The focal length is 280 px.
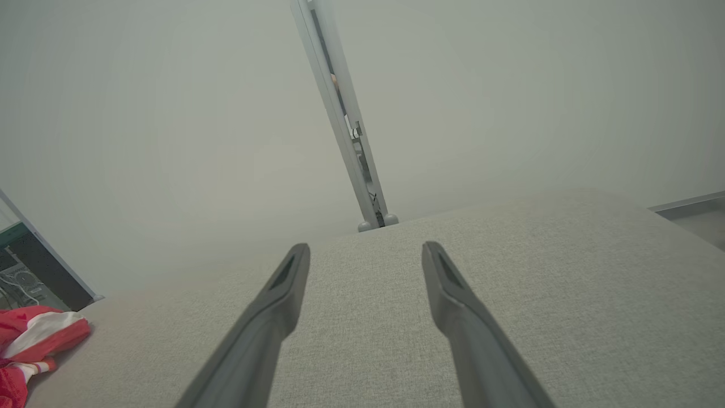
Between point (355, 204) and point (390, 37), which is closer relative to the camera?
point (390, 37)

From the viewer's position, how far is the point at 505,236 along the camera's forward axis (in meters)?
0.355

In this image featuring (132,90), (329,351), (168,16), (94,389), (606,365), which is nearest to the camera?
(606,365)

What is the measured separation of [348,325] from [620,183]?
0.827m

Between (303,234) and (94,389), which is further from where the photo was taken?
(303,234)

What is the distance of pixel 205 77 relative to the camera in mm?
628

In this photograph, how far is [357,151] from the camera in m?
0.715

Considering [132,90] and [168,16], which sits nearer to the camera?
[168,16]

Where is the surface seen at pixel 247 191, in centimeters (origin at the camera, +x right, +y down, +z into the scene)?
(-30.9, -9.3, 75.3)

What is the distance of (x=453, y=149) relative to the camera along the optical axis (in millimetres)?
690

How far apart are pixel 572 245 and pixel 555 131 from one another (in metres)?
0.480

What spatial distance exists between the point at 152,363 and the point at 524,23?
0.859 m

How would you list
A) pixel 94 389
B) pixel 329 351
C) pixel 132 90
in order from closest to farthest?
pixel 329 351 → pixel 94 389 → pixel 132 90

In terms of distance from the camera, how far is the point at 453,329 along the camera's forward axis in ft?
0.262

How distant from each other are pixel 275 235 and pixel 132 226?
1.393 feet

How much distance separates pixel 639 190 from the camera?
0.707m

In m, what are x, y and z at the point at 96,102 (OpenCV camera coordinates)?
(-0.646, -0.299, 0.652)

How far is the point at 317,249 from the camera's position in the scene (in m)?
0.473

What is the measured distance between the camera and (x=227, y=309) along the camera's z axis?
381mm

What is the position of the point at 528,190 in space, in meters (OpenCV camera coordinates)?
(0.435, -0.092, 0.723)

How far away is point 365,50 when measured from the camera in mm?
601

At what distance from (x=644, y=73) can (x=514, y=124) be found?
0.291m

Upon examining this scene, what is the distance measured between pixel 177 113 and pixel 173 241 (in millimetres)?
380
